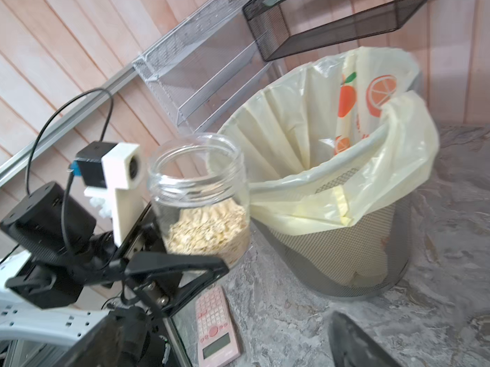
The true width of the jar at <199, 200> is 81mm.
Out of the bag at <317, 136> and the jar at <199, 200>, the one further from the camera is the bag.
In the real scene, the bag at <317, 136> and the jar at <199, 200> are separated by 321mm, point to point.
